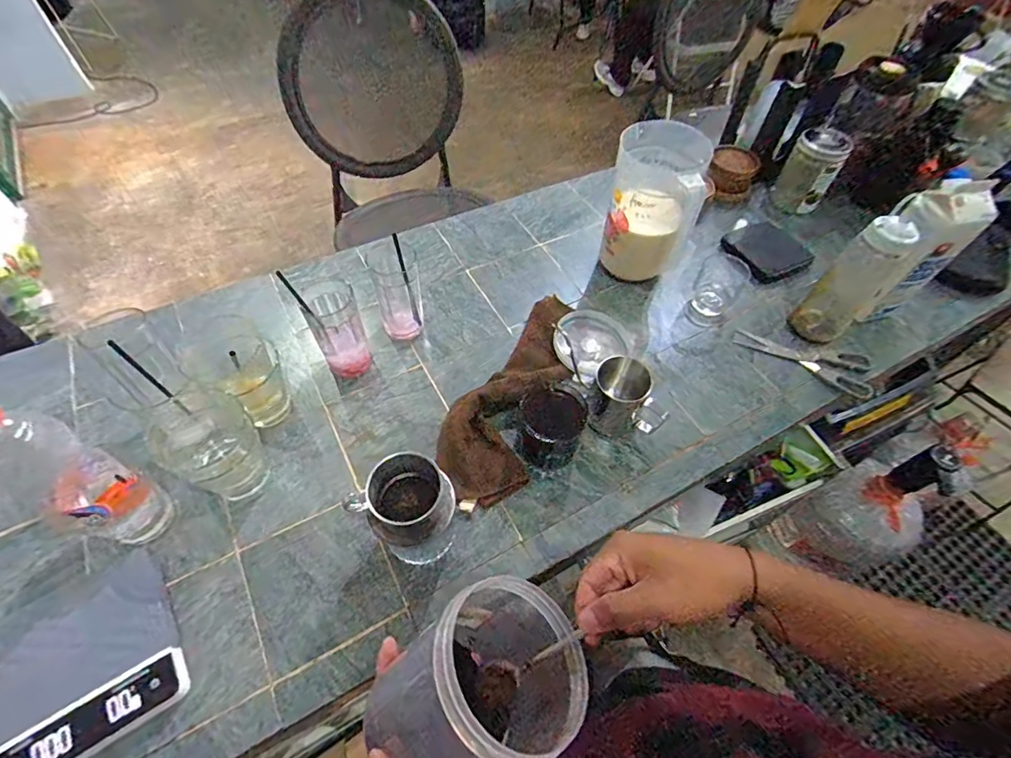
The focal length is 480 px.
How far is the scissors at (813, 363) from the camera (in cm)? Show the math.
Edges: (736, 330), (874, 394)
Actual span parallel to the image plane ≈ 23.4 cm
Apparent span = √((874 − 736)² + (394 − 330)²) = 152 px
Depth = focal length × actual span ÷ apparent span = 480 × 23.4 ÷ 152 = 73.9 cm
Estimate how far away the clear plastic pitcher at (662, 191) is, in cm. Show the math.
Edges: (669, 120), (641, 282)
Actual span parallel to the image plane ≈ 26.0 cm
Apparent span = √((669 − 641)² + (282 − 120)²) = 164 px
Depth = focal length × actual span ÷ apparent span = 480 × 26.0 ÷ 164 = 76.1 cm
